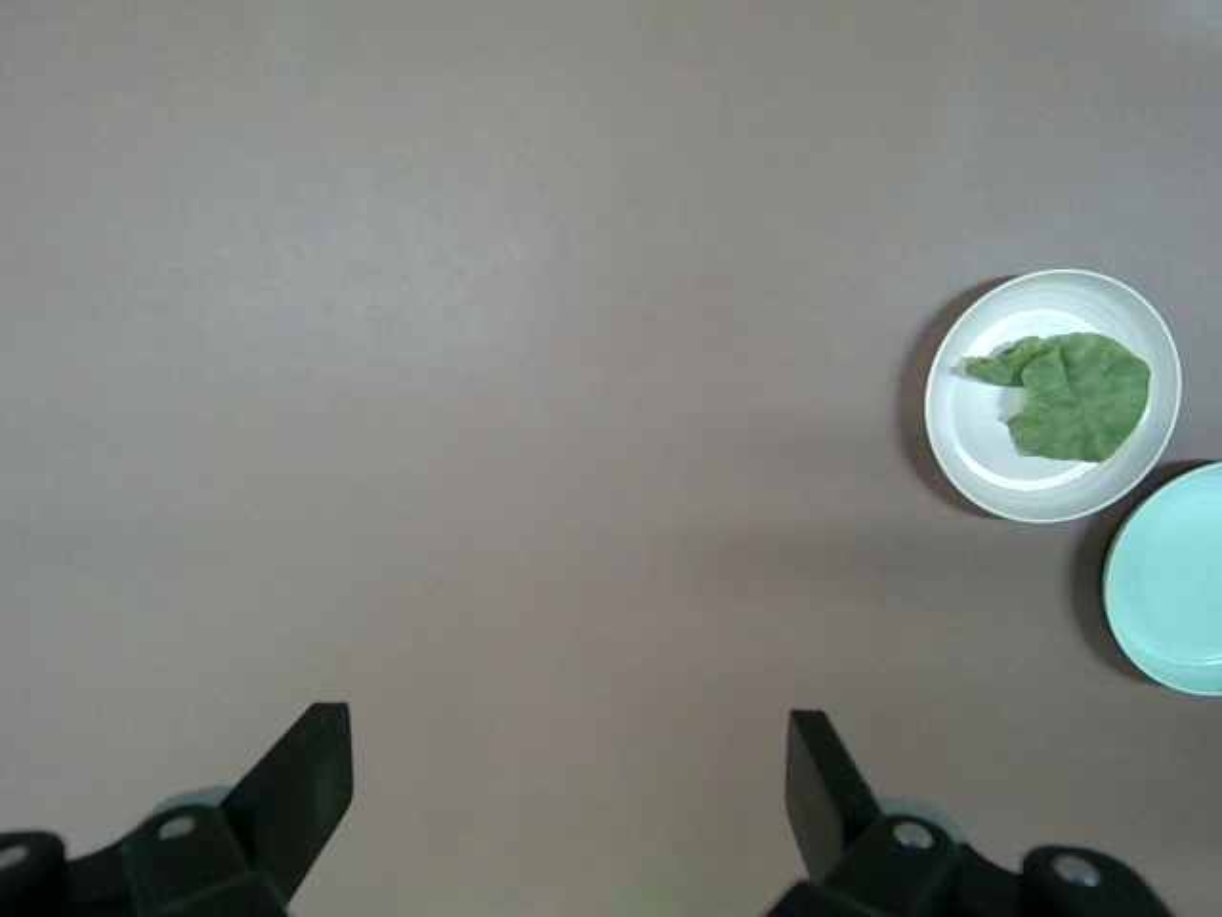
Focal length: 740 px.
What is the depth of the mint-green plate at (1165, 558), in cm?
63.3
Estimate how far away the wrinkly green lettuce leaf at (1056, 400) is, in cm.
59.2
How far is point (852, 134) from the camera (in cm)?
56.8
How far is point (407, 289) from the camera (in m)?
0.592
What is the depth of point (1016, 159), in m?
0.568
